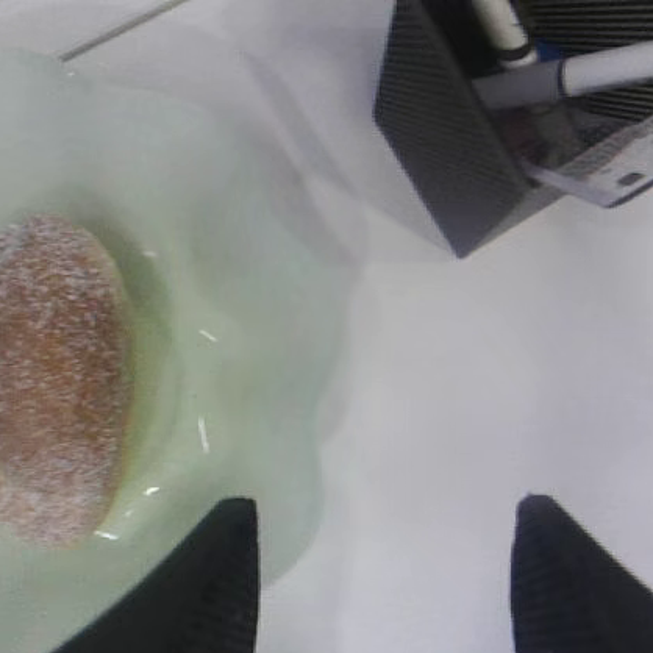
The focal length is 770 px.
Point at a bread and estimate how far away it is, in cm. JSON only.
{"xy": [25, 367], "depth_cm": 23.9}
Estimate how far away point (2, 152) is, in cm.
28.5
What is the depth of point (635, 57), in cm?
22.2
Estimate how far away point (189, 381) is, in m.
0.306
